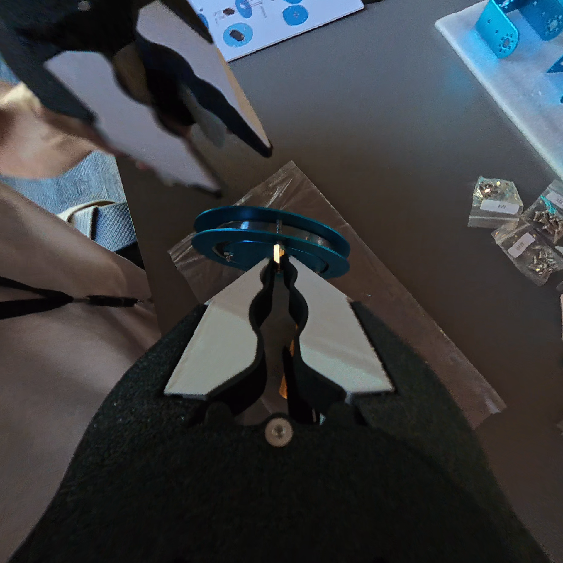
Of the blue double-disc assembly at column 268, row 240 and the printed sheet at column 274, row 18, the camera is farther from the printed sheet.
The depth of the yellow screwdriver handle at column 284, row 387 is 211 millimeters.
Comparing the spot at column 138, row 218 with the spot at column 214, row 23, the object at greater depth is the spot at column 214, row 23.
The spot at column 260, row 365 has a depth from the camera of 72 millimeters.
